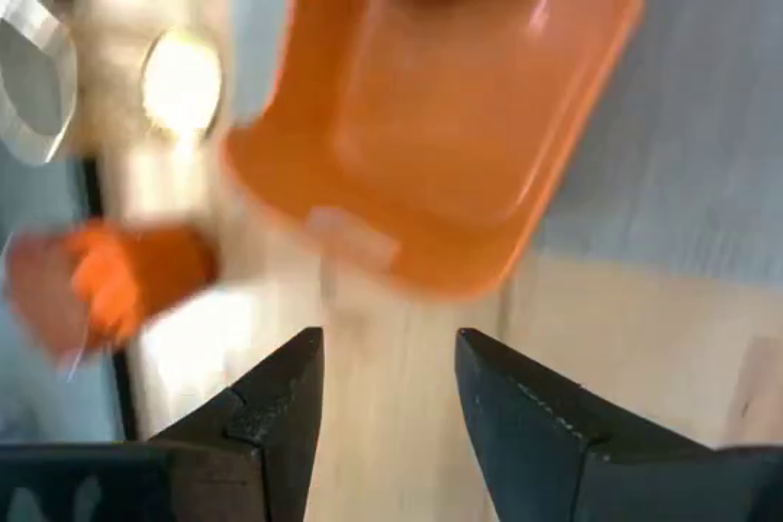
Q1. How far is the orange bin near 403,151 from my fingertips?
A1. 16.3 cm.

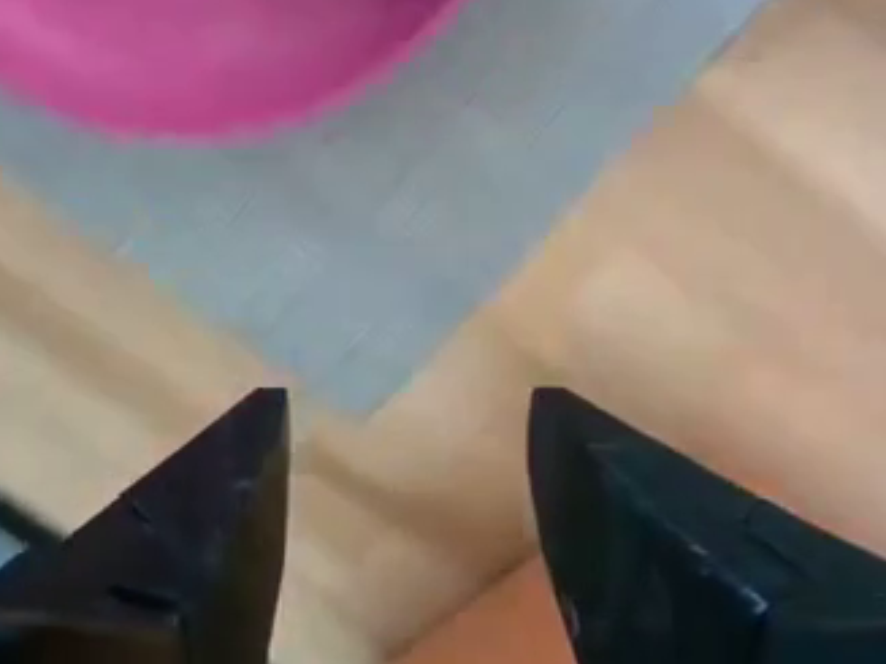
Q2. How far is the placemat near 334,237 from my fingertips?
A2. 16.5 cm.

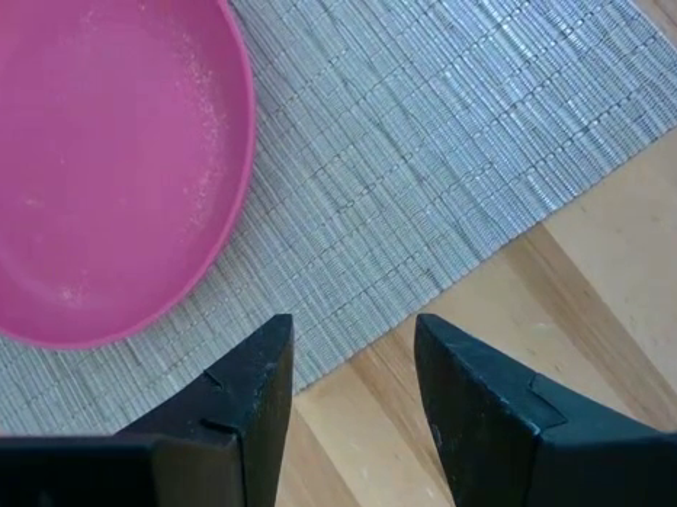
Q3. How far is the placemat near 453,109 from my fingertips?
A3. 12.4 cm.

